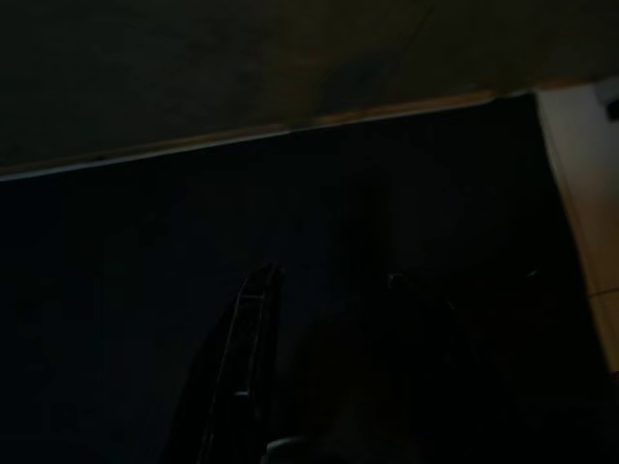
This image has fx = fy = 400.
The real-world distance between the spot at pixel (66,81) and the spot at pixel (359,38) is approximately 310 mm.
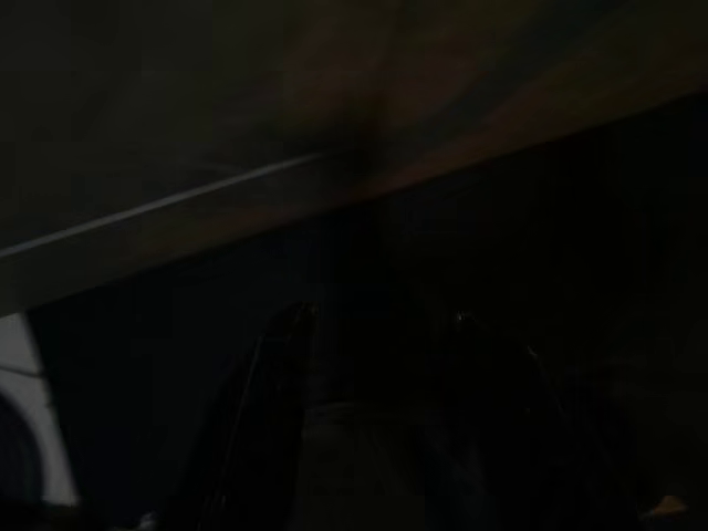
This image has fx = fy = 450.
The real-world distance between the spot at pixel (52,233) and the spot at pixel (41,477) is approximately 487 mm.
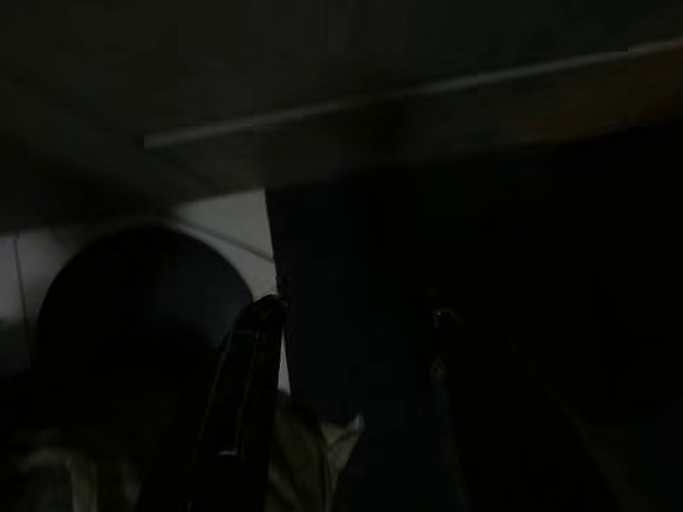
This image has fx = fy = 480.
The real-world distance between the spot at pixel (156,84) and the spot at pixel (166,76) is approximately 10 mm.
